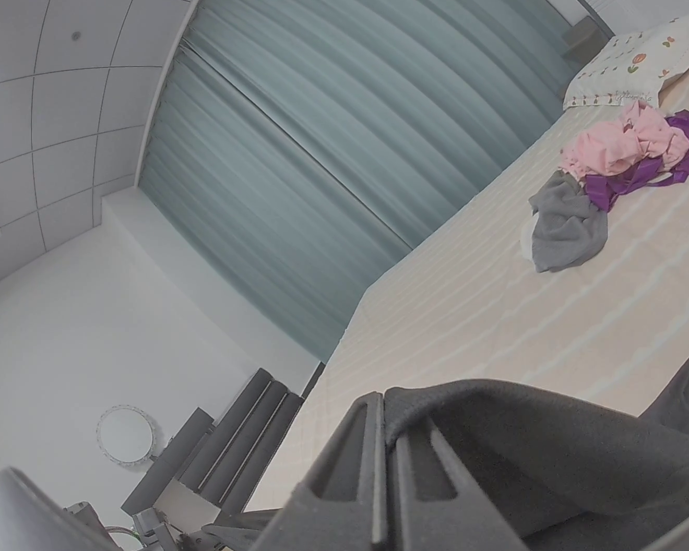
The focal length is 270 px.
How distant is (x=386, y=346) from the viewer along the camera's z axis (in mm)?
840

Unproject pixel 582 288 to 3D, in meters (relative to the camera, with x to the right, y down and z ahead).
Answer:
(0.371, 0.027, 0.327)

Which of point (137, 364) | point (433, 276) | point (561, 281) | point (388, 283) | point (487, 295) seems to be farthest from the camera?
point (137, 364)

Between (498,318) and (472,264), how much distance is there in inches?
11.47

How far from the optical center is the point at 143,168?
2460 millimetres

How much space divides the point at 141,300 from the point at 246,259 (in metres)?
1.210

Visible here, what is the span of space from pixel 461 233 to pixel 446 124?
2.570 ft

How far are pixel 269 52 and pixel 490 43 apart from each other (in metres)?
1.402

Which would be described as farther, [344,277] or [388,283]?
[344,277]

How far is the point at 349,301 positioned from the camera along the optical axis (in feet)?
7.462

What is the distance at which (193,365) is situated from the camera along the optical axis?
2.410 m

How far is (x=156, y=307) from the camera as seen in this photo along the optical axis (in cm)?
247.8

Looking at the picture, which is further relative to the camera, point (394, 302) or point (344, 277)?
point (344, 277)

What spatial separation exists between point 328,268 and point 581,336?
76.67 inches

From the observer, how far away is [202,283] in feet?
8.400

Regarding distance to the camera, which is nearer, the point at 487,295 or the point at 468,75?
the point at 487,295

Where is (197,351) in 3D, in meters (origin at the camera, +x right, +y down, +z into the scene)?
(-1.456, 0.753, 2.498)

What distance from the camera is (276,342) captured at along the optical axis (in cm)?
270.0

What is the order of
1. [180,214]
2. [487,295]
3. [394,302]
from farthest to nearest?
[180,214], [394,302], [487,295]

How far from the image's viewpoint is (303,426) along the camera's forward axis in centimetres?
89.5

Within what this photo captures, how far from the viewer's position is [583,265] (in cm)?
35.2

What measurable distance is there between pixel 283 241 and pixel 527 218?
73.86 inches

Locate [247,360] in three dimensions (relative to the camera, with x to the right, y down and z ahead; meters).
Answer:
(-0.933, 0.807, 2.493)
